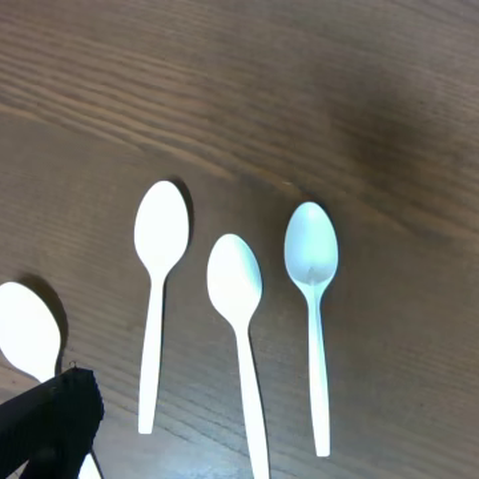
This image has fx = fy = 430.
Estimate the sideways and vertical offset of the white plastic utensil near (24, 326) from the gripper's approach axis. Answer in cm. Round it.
The gripper should go 18 cm to the left and 10 cm down.
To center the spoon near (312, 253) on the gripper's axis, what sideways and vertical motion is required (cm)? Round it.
To line the gripper up with the spoon near (312, 253) in its own frame, it should move 1 cm to the right and 7 cm down.
